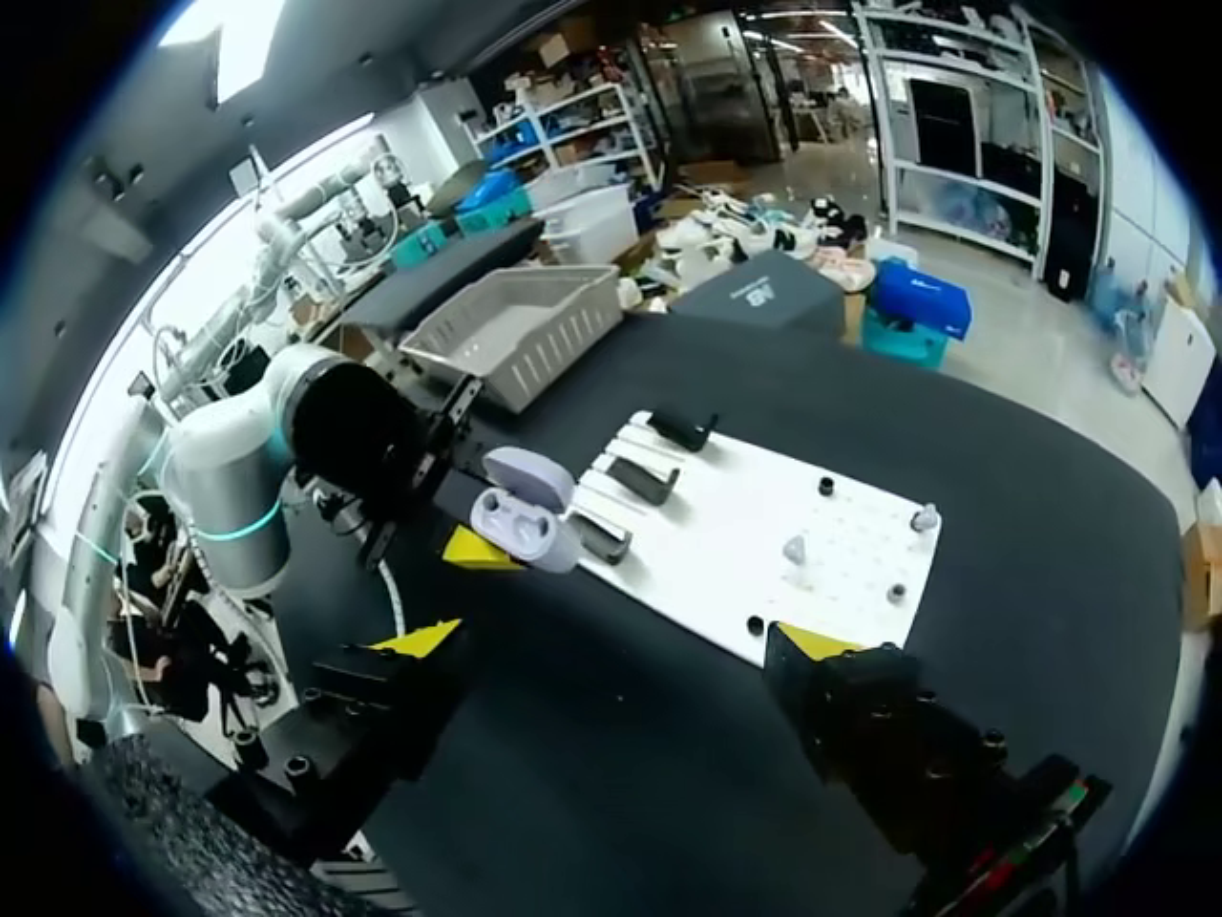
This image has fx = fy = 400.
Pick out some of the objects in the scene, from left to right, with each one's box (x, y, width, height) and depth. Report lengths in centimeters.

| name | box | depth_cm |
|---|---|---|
| blue plastic bin | [391, 222, 58, 47] | 170.3 |
| gray plastic basket | [401, 266, 221, 147] | 64.6 |
| white plastic bin | [535, 185, 105, 79] | 152.6 |
| black plastic clip | [569, 512, 63, 53] | 29.3 |
| white pegboard | [573, 413, 368, 254] | 28.7 |
| black plastic clip | [607, 457, 73, 49] | 32.0 |
| black plastic clip | [647, 409, 73, 44] | 34.2 |
| blue plastic bin | [861, 306, 88, 63] | 91.4 |

